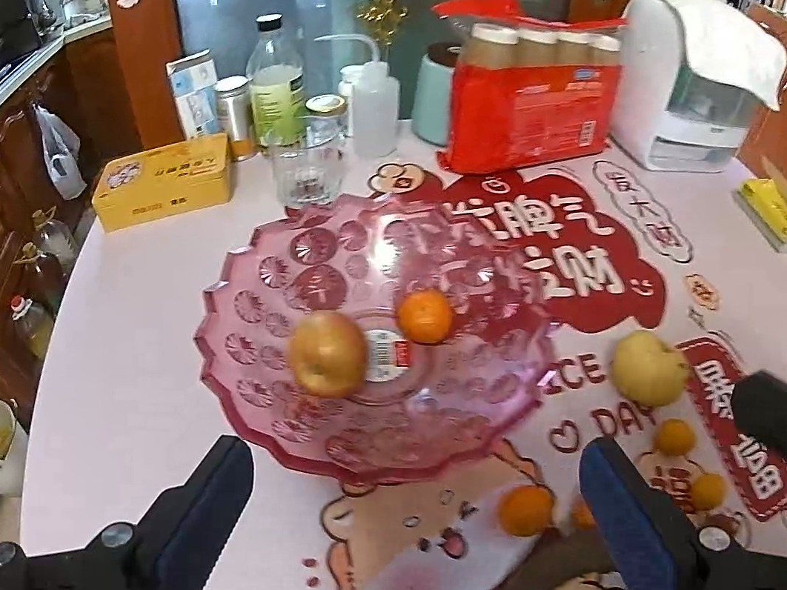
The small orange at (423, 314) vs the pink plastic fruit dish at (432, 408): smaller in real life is the small orange.
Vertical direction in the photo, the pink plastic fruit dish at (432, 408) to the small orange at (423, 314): up.
